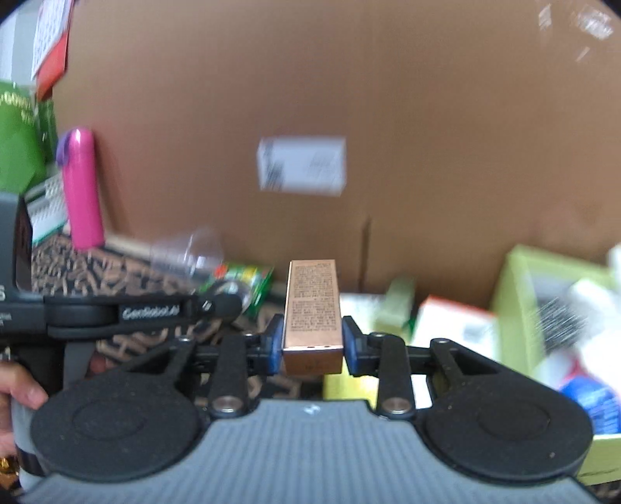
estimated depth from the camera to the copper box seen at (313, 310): 0.13 metres
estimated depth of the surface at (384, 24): 0.15 metres
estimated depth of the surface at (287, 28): 0.17 metres
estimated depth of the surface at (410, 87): 0.17 metres
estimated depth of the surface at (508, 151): 0.16 metres
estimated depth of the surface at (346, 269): 0.27 metres
